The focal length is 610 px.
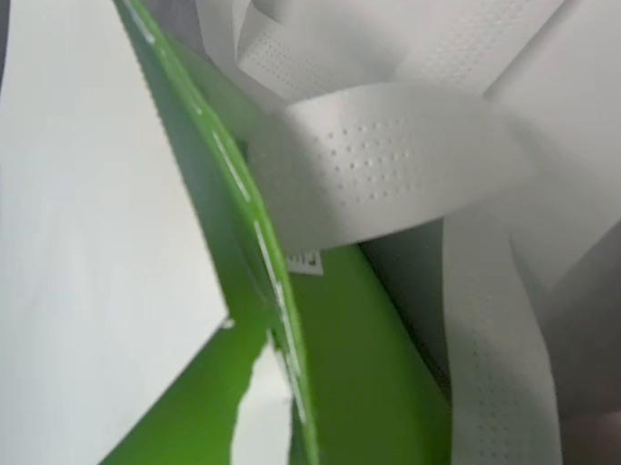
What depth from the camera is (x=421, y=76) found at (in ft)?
0.595

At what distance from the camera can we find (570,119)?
6.23 inches

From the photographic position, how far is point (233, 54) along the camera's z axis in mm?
257

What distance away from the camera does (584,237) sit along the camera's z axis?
16.6 centimetres

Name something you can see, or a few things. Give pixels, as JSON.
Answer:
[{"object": "small torn white paper scrap", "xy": [258, 435]}]

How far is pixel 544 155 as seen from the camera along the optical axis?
0.546ft

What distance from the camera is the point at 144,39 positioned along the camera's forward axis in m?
0.096

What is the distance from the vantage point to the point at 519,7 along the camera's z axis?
0.516 feet

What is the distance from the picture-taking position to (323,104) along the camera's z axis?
4.54 inches
